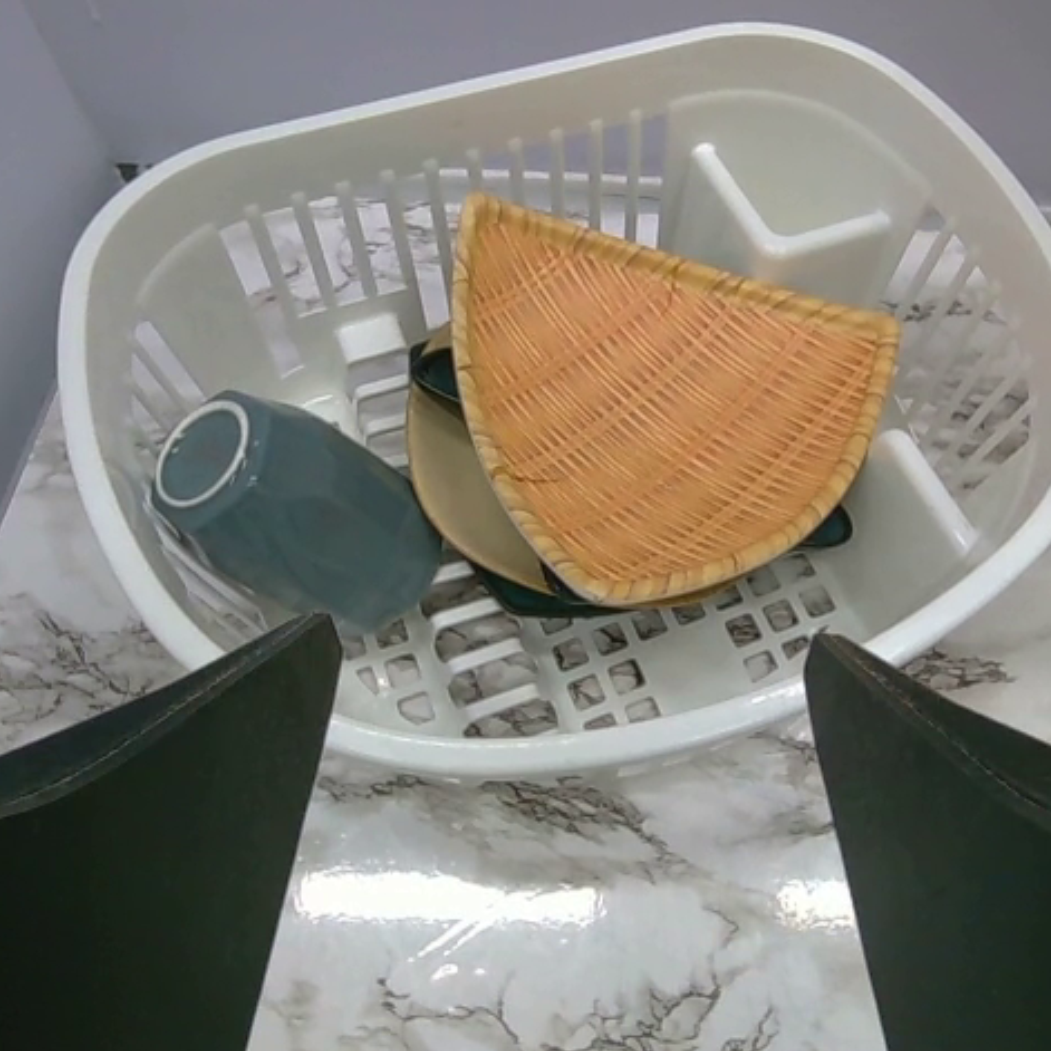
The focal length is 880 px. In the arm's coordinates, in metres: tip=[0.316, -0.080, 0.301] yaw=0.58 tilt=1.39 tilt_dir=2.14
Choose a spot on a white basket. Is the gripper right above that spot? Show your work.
White basket: at (257, 266)
Spot straight below the gripper: (557, 898)
Error right in the picture ~ -0.160 m
Error up in the picture ~ 0.288 m
Picture right, in the arm's axes = (cos(yaw), sin(yaw)) = (cos(0.58), sin(0.58)) = (0.836, 0.548)
Picture up, in the arm's axes = (-sin(yaw), cos(yaw)) = (-0.548, 0.836)
Move = error right * picture right + error up * picture up = -0.160 * (0.836, 0.548) + 0.288 * (-0.548, 0.836) = (-0.292, 0.153) m
Target = tip + move = (0.316, -0.080) + (-0.292, 0.153) = (0.024, 0.073) m
Length of the move = sqrt((-0.292)**2 + 0.153**2) = 0.330 m
Lined up (within 0.02 m)? 0.330 >= 0.02, so no
